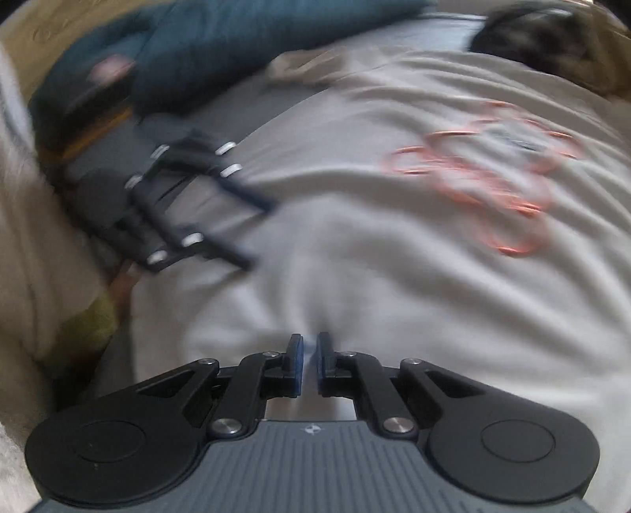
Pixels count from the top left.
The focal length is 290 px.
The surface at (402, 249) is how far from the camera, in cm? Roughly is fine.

around 18 centimetres

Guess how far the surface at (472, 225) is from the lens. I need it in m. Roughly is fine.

around 0.17 metres

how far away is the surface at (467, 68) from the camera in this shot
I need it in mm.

around 288 millimetres

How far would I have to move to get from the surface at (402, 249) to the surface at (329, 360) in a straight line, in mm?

around 99 millimetres

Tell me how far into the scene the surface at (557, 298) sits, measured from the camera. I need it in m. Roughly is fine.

around 0.12 metres

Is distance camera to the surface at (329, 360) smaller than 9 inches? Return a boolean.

true

